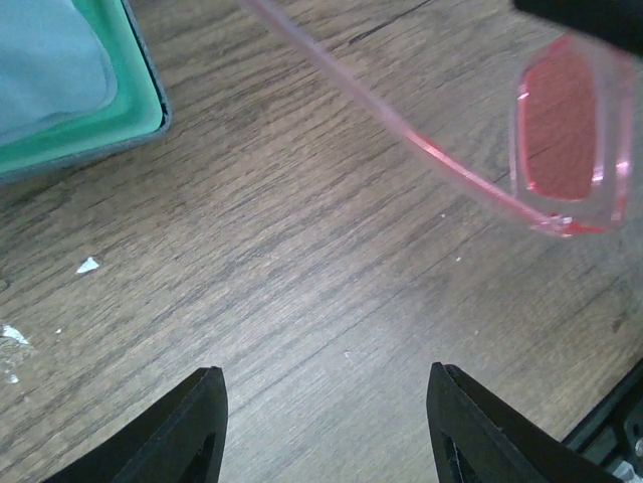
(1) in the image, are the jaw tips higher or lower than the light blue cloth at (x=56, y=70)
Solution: The jaw tips are lower in the image.
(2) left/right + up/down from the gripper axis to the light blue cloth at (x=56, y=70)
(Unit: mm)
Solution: You'd move 99 mm left and 69 mm up.
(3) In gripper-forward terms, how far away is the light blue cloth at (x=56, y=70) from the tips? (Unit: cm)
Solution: 8.4 cm forward.
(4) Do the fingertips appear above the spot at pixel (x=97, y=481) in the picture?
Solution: Yes.
